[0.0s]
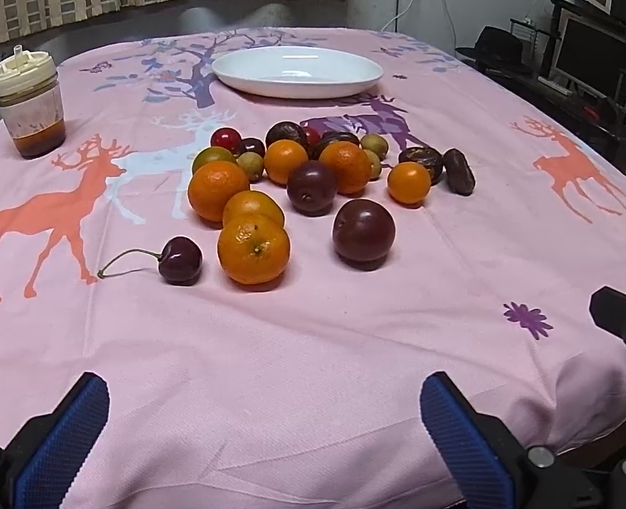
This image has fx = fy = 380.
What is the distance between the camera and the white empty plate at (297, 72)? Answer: 57.5 cm.
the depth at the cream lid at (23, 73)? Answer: 28.7 cm.
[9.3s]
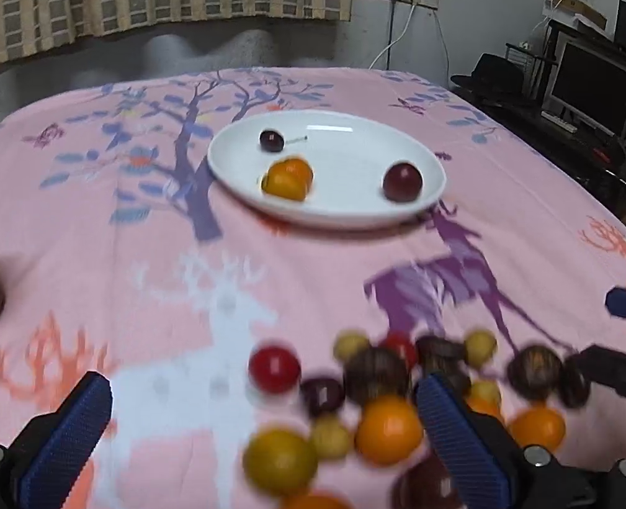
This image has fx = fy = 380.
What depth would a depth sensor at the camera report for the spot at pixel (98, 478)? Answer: 15.4 cm.
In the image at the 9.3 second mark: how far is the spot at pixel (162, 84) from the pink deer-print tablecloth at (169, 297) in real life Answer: 51.3 cm.
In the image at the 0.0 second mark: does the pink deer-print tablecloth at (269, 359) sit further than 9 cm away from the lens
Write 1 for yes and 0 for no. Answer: 1
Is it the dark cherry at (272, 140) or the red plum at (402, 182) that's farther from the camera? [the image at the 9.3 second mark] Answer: The dark cherry.
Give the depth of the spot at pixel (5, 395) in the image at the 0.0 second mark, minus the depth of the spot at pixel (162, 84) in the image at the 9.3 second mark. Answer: -45.9 cm.
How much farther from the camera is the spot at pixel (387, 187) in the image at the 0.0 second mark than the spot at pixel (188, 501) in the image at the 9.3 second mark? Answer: 15.4 cm.
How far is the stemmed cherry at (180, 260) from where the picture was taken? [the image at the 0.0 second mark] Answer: 21.8 cm.
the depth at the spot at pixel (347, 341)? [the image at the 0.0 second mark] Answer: 18.4 cm.
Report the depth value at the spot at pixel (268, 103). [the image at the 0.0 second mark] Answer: 46.0 cm.
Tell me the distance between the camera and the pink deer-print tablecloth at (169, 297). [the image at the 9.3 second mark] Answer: 26.2 cm.
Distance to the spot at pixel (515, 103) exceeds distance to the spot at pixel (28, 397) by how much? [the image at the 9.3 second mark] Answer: 94.4 cm.
